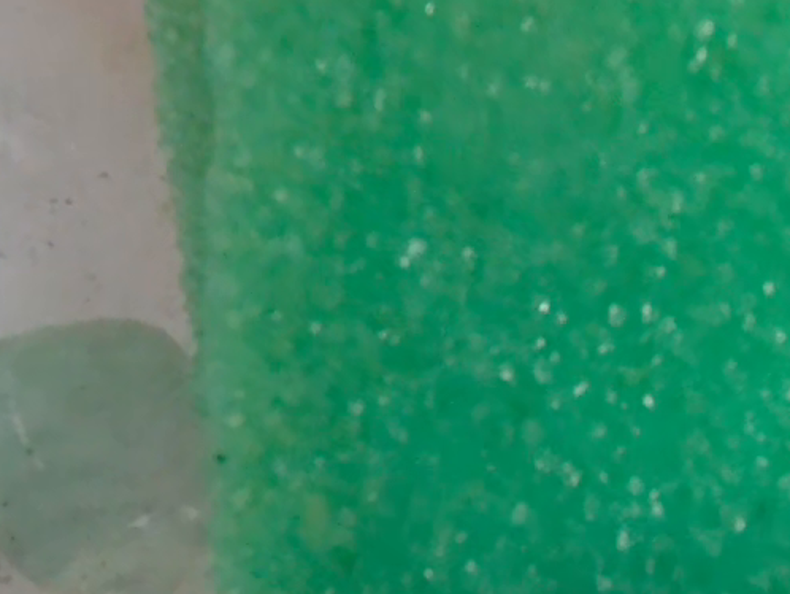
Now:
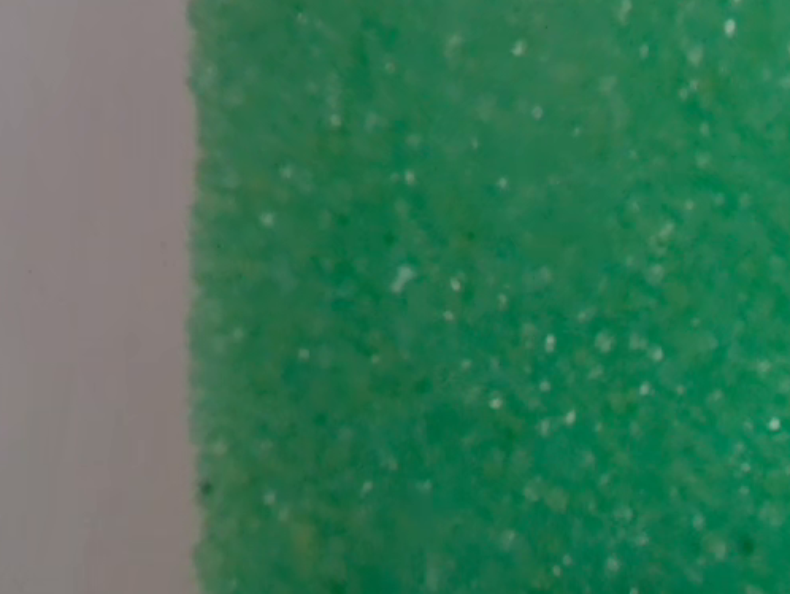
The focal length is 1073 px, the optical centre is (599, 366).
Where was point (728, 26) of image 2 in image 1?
moved
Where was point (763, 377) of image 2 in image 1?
moved
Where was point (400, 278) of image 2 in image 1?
moved
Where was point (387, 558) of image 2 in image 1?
moved
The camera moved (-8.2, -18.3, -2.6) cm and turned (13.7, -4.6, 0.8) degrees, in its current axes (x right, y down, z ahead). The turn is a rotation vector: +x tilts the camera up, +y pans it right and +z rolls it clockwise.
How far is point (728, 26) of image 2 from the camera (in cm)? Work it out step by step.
Match in image 1: it moved, so can't triangulate
Depth ≈ 8.9 cm
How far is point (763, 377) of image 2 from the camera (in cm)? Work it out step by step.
Match in image 1: it moved, so can't triangulate
Depth ≈ 8.8 cm
